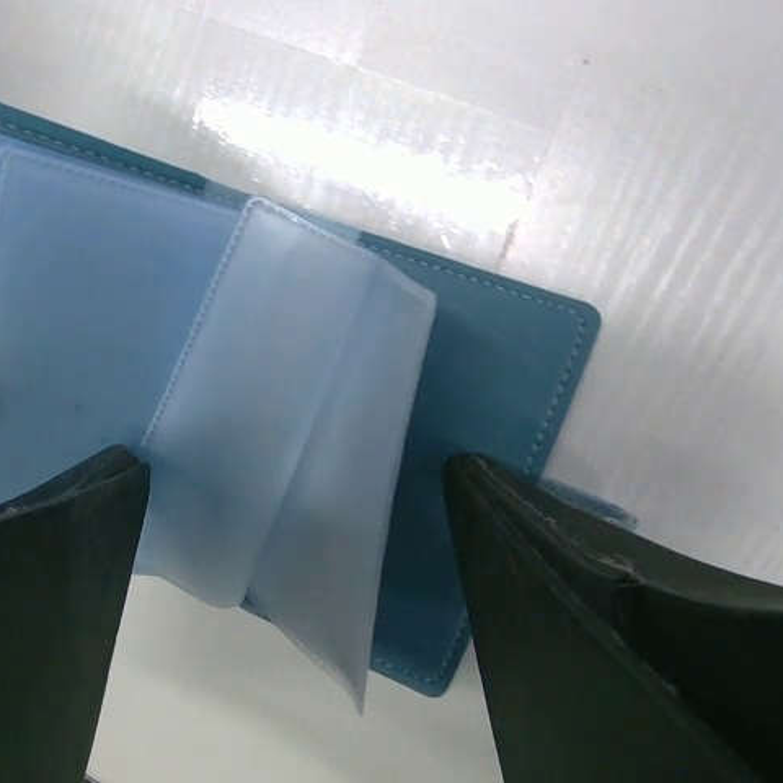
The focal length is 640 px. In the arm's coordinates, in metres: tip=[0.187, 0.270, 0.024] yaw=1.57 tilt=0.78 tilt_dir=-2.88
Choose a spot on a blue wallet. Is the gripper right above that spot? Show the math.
Blue wallet: at (508, 351)
Where the gripper would land: (295, 466)
Gap right in the image ≈ 0.047 m
Gap up in the image ≈ 0.027 m
Image right, in the arm's axes = (cos(yaw), sin(yaw)) = (cos(1.57), sin(1.57)) = (0.001, 1.000)
Image up, in the arm's axes = (-sin(yaw), cos(yaw)) = (-1.000, 0.001)
Move = gap right × image right + gap up × image up = 0.047 × (0.001, 1.000) + 0.027 × (-1.000, 0.001) = (-0.027, 0.047) m
New position = tip + move = (0.187, 0.270) + (-0.027, 0.047) = (0.160, 0.317) m
Length of the move = √((-0.027)² + 0.047²) = 0.054 m
Lined up (within 0.02 m)? 0.054 ≥ 0.02, so no
